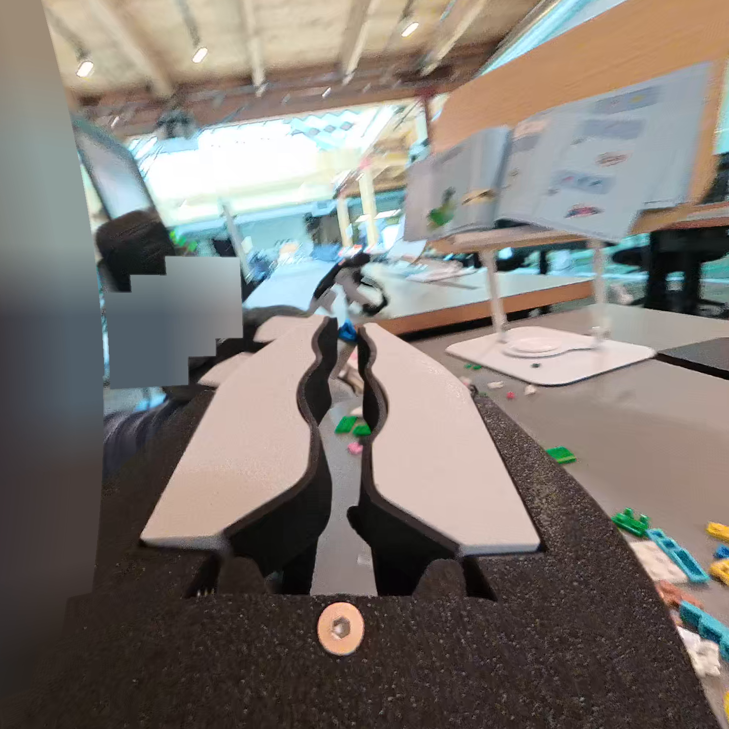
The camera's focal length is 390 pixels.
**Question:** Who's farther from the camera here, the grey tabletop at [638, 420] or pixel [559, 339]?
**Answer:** pixel [559, 339]

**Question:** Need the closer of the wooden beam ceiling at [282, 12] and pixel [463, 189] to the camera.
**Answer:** pixel [463, 189]

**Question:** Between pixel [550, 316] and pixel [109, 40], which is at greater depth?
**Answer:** pixel [109, 40]

